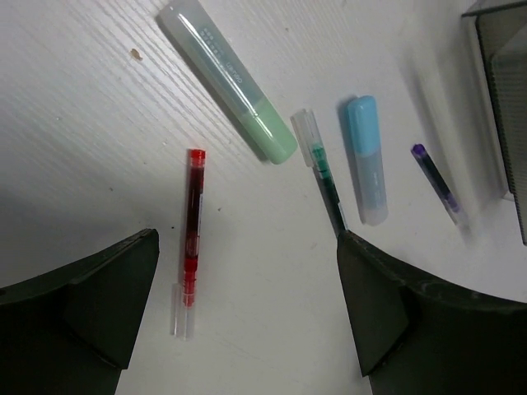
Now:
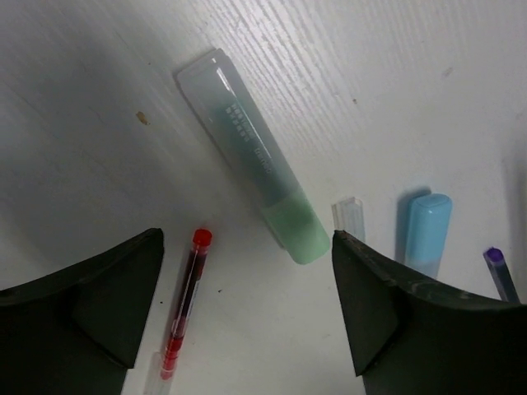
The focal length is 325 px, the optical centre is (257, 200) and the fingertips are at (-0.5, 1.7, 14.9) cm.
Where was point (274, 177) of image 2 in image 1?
[245, 87]
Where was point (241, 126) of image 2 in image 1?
[213, 45]
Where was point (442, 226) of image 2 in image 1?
[374, 120]
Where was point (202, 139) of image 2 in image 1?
[184, 66]
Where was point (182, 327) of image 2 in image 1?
[195, 245]
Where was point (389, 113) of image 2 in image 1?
[313, 37]
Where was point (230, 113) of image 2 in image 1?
[203, 35]
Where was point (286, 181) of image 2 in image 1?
[254, 90]
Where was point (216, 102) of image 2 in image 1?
[192, 29]
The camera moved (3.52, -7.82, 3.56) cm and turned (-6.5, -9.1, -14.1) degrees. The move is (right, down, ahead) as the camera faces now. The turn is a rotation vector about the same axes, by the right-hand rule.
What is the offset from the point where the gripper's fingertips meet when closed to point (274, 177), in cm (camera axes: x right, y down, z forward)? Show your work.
In image 1: (245, 87)
Lens distortion: small
With the camera's turn undone = (245, 87) rotated by (6.5, 9.1, 14.1) degrees = (332, 49)
Disparity in y = 49 - 177 = -128 px
Pixels from centre = 49 - 200 = -151 px
Depth = (focal length * move down - pixels from centre * move ahead) / disparity = (325 * (-7.82) - (-151) * 3.56) / (-128) = (-2541.5 - (-537.56)) / (-128) = -2003.94 / (-128) = 15.7 cm
Right of the camera = (x - centre x) * depth / focal length = (274 - 257) * 15.7 / 325 = 0.8 cm
Down from the camera = (y - centre y) * depth / focal length = (177 - 200) * 15.7 / 325 = -1.1 cm
Offset = (right, down, depth) - fingertips = (0.8, -1.1, 15.7) - (-0.5, 1.7, 14.9) = (1.3, -2.8, 0.8) cm
Would the fingertips close on that exact spot? no
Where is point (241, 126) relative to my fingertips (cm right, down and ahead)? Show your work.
In image 1: (213, 45)
Lens distortion: small
With the camera's turn undone = (213, 45) rotated by (6.5, 9.1, 14.1) degrees = (310, -3)
Disparity in y = -3 - 126 = -129 px
Pixels from centre = -3 - 200 = -203 px
Depth = (focal length * move down - pixels from centre * move ahead) / disparity = (325 * (-7.82) - (-203) * 3.56) / (-129) = (-2541.5 - (-722.68)) / (-129) = -1818.82 / (-129) = 14.1 cm
Right of the camera = (x - centre x) * depth / focal length = (241 - 257) * 14.1 / 325 = -0.7 cm
Down from the camera = (y - centre y) * depth / focal length = (126 - 200) * 14.1 / 325 = -3.2 cm
Offset = (right, down, depth) - fingertips = (-0.7, -3.2, 14.1) - (-0.5, 1.7, 14.9) = (-0.2, -4.9, -0.8) cm
Would the fingertips close on that exact spot? no
